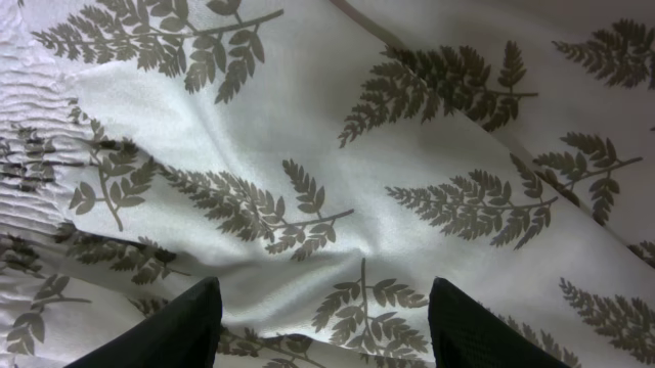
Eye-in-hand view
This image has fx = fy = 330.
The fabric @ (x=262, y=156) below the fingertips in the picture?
No.
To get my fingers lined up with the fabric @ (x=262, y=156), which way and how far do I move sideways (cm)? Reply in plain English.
The arm's lateral step to align the jaws with the fabric @ (x=262, y=156) is 2.9 cm to the left.
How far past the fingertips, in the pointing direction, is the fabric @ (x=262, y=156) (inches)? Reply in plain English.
Counting only the direction the gripper points, the fabric @ (x=262, y=156) is ahead of the jaw tips by 2.9 in.
